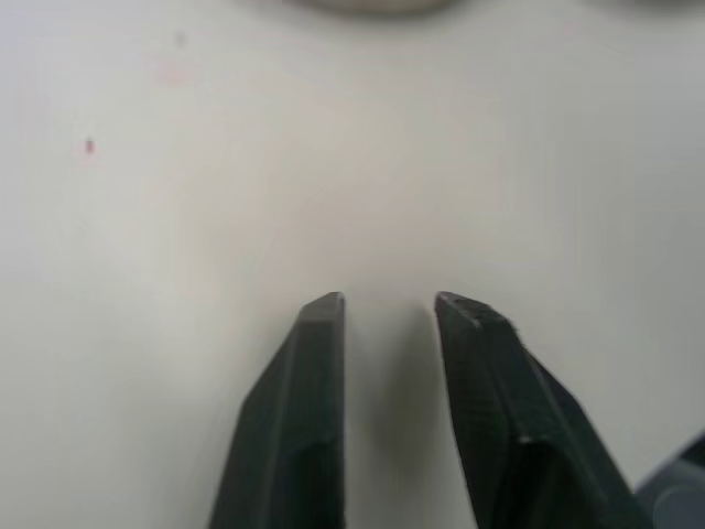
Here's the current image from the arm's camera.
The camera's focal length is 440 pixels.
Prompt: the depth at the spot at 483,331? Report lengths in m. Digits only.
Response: 0.072

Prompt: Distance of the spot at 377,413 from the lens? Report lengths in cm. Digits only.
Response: 9.4

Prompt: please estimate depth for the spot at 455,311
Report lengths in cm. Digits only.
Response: 8.3

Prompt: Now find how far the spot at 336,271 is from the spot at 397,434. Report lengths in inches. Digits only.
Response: 1.5

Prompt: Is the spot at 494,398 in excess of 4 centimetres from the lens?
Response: yes

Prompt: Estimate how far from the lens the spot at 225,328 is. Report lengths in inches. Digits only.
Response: 3.8

